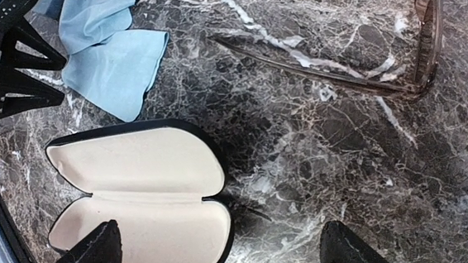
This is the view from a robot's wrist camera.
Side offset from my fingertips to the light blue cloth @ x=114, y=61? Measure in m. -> Maybe 0.098 m to the left.
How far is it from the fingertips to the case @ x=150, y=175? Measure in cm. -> Around 10.4 cm, I'd say.
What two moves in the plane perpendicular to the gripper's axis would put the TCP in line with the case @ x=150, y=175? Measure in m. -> The gripper should go 0.048 m to the left and 0.042 m down.
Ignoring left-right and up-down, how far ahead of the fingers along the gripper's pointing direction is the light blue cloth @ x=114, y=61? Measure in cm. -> 17.5 cm along the approach axis.
